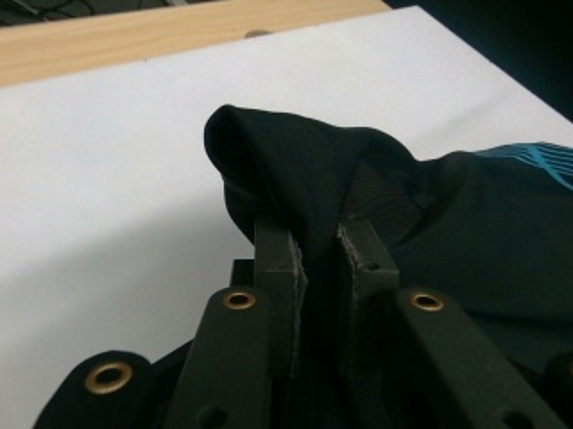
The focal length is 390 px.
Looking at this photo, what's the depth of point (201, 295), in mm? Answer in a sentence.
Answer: The distance between the lens and point (201, 295) is 209mm.
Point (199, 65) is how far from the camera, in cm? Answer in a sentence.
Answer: Along the camera's viewing axis, point (199, 65) is 32.5cm out.
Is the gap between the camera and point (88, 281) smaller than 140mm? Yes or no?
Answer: No.
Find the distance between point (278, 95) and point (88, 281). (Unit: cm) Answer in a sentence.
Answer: The distance of point (278, 95) from point (88, 281) is about 21.3cm.
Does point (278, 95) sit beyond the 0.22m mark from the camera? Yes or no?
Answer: Yes.
